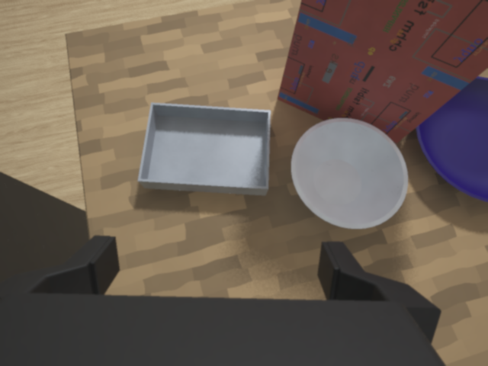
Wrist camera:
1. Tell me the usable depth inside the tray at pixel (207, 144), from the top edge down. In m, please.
0.020 metres
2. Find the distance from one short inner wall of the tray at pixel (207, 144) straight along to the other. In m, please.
0.111 metres
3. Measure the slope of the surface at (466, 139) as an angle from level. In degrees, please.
0 degrees
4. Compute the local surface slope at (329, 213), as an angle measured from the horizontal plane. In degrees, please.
54 degrees
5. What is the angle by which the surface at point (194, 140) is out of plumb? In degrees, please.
90 degrees
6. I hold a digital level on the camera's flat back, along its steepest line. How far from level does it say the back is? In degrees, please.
18 degrees
